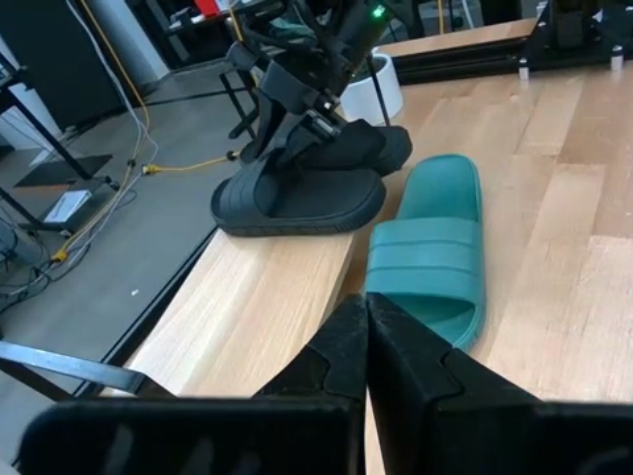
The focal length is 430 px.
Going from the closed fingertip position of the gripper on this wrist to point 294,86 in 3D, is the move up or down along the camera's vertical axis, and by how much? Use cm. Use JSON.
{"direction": "up", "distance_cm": 16.3}

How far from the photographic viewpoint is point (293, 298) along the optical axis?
410 mm

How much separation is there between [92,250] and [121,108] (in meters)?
2.091

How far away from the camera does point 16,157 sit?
475.5 centimetres

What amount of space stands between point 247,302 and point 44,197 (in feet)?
11.806

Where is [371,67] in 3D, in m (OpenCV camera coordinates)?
(0.075, -0.234, 0.592)

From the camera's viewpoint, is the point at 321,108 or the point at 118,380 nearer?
the point at 118,380

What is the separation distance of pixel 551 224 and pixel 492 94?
28.5 centimetres

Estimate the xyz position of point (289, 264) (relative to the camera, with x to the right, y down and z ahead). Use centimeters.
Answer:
(-2.8, 2.8, 44.7)

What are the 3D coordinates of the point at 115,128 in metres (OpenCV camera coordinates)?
(-2.041, -1.103, 4.308)

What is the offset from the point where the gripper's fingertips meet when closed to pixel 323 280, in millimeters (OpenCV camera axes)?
(-3, 21, 302)

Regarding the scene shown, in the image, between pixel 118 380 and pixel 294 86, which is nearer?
pixel 118 380

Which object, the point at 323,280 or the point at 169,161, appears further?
the point at 169,161

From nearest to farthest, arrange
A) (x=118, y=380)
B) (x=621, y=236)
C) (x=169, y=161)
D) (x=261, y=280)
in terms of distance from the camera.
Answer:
(x=118, y=380)
(x=621, y=236)
(x=261, y=280)
(x=169, y=161)

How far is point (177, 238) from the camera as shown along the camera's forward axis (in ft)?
7.832

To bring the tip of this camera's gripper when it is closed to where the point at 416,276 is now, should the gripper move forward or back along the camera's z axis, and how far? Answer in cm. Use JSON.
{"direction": "forward", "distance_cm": 24.3}

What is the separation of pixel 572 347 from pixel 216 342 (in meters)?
0.302

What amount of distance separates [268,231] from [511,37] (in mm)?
524

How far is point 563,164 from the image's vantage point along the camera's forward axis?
0.458m

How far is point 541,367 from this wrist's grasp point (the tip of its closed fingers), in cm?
27.1

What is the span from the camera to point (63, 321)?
7.326ft

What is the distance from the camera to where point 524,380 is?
313 millimetres

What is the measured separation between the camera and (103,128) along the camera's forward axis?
14.639 feet

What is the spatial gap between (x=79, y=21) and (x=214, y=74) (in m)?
1.287

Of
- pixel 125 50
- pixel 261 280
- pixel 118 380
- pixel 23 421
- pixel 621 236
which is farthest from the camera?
pixel 125 50

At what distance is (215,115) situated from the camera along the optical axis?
11.809ft

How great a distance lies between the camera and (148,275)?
223.3 cm
